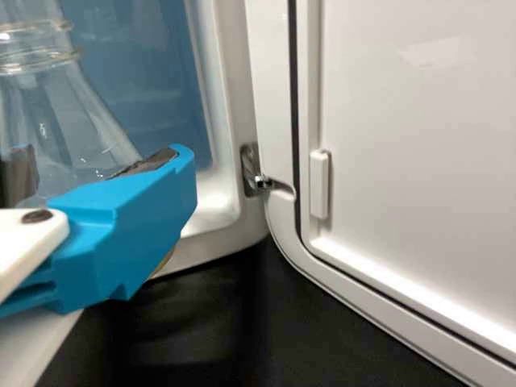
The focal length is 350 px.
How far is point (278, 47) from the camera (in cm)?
15.6
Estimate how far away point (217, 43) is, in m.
0.171
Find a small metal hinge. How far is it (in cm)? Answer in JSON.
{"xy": [256, 183], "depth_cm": 19.5}
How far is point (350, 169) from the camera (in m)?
0.157
